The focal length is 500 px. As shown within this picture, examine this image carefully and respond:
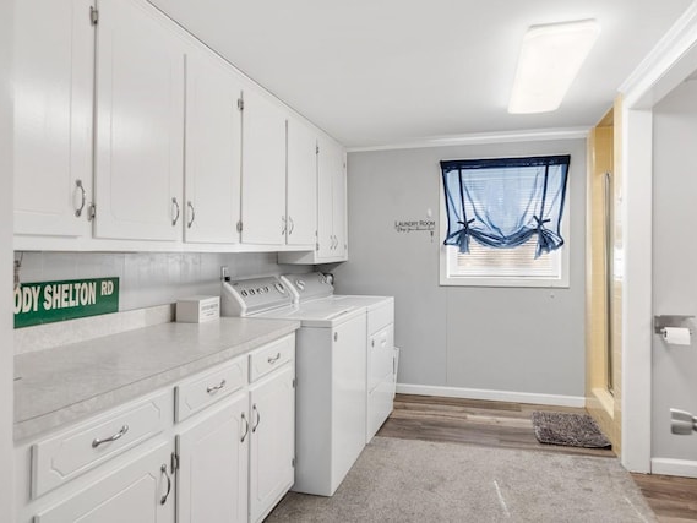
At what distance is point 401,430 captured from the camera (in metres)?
3.73

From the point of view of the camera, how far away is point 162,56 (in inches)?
82.6

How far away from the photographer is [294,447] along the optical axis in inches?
108

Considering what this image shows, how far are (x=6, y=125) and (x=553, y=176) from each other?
406 cm

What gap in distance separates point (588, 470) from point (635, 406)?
1.58ft

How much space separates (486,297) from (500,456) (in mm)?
1526

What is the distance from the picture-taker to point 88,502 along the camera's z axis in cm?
132

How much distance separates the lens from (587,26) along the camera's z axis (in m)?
2.17

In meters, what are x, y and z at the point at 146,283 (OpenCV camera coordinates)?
(-1.01, 0.11, 2.51)

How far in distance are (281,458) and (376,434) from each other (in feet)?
4.11

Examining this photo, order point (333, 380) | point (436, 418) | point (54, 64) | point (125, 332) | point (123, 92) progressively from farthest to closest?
point (436, 418) > point (333, 380) > point (125, 332) > point (123, 92) > point (54, 64)

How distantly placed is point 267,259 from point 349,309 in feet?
3.06

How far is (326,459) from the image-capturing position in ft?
8.90

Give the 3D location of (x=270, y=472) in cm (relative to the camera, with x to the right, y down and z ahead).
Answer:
(-38, 101, 241)

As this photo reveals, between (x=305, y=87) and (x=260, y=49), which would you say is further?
(x=305, y=87)

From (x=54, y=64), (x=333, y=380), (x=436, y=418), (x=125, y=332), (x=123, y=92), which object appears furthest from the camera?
(x=436, y=418)

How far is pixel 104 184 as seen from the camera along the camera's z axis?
69.3 inches

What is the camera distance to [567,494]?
277 centimetres

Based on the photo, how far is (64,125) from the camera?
5.24 ft

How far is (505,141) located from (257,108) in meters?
2.34

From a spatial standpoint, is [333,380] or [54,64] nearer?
[54,64]

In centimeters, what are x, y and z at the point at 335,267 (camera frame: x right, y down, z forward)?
(-13, 6, 482)

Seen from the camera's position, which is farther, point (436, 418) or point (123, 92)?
point (436, 418)
